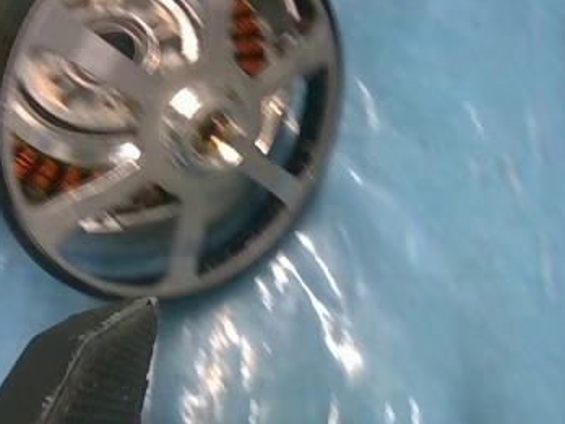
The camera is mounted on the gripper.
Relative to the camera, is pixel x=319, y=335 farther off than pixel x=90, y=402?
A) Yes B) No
A
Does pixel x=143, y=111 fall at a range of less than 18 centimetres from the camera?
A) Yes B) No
A
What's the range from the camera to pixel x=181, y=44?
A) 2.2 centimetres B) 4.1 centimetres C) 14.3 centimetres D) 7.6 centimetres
C
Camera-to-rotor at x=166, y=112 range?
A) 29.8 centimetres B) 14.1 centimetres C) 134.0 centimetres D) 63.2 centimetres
B
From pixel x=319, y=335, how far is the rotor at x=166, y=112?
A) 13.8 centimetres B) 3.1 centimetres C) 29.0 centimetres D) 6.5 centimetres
D
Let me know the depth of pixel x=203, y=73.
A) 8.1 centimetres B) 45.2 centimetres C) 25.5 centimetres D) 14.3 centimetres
D
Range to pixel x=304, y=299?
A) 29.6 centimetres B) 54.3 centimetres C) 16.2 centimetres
C
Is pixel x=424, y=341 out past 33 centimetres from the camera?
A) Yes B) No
B
